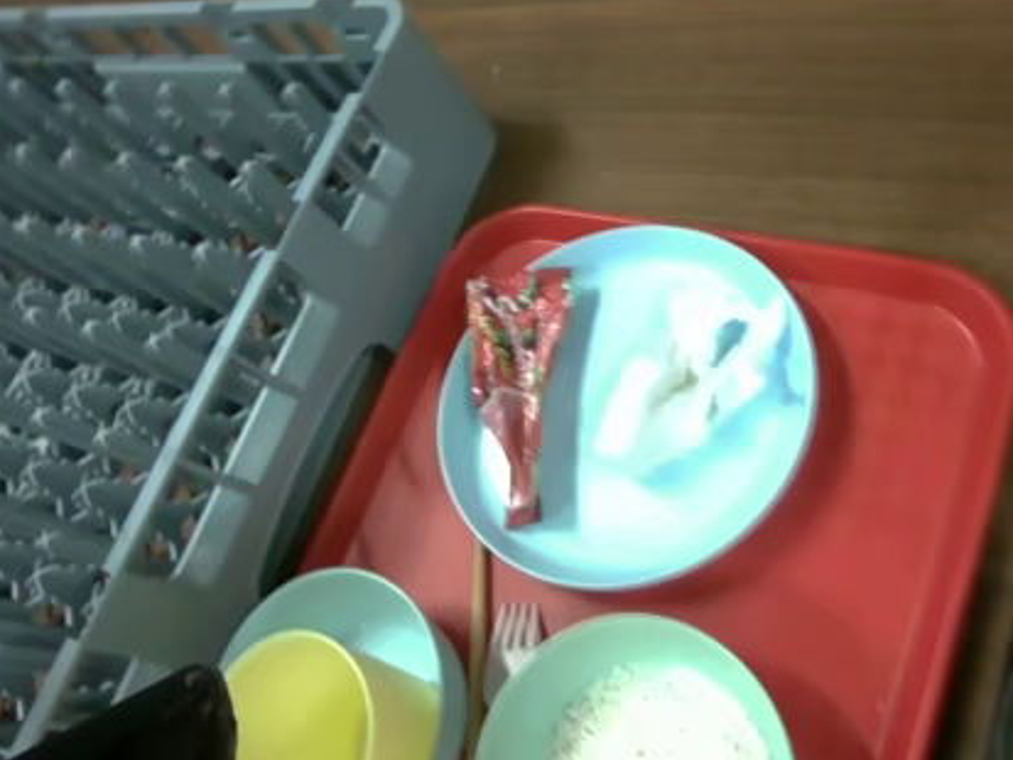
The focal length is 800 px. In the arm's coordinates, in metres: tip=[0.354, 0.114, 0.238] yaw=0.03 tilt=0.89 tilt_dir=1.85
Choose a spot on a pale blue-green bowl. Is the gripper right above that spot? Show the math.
Pale blue-green bowl: at (629, 638)
Spot straight below the gripper: (785, 749)
Gap right in the image ~ -0.059 m
Gap up in the image ~ 0.041 m
Image right, in the arm's axes = (cos(yaw), sin(yaw)) = (cos(0.03), sin(0.03)) = (1.000, 0.030)
Image up, in the arm's axes = (-sin(yaw), cos(yaw)) = (-0.030, 1.000)
Move = gap right * image right + gap up * image up = -0.059 * (1.000, 0.030) + 0.041 * (-0.030, 1.000) = (-0.060, 0.039) m
Target = tip + move = (0.354, 0.114) + (-0.060, 0.039) = (0.294, 0.153) m
Length of the move = sqrt((-0.060)**2 + 0.039**2) = 0.072 m
Lined up (within 0.02 m)? 0.072 >= 0.02, so no
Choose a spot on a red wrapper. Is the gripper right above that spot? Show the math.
Red wrapper: at (518, 305)
Spot straight below the gripper: (785, 749)
Gap right in the image ~ -0.122 m
Gap up in the image ~ 0.212 m
Image right, in the arm's axes = (cos(yaw), sin(yaw)) = (cos(0.03), sin(0.03)) = (1.000, 0.030)
Image up, in the arm's axes = (-sin(yaw), cos(yaw)) = (-0.030, 1.000)
Move = gap right * image right + gap up * image up = -0.122 * (1.000, 0.030) + 0.212 * (-0.030, 1.000) = (-0.128, 0.208) m
Target = tip + move = (0.354, 0.114) + (-0.128, 0.208) = (0.226, 0.322) m
Length of the move = sqrt((-0.128)**2 + 0.208**2) = 0.244 m
Lined up (within 0.02 m)? 0.244 >= 0.02, so no
